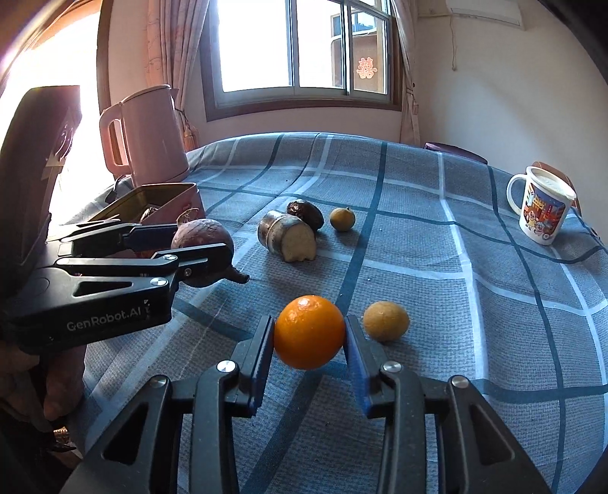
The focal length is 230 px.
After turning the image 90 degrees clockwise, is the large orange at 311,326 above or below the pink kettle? below
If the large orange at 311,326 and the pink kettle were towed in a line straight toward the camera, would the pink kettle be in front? no
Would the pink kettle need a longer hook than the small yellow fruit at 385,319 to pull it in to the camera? yes
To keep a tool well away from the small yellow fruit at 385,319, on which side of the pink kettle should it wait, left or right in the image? left
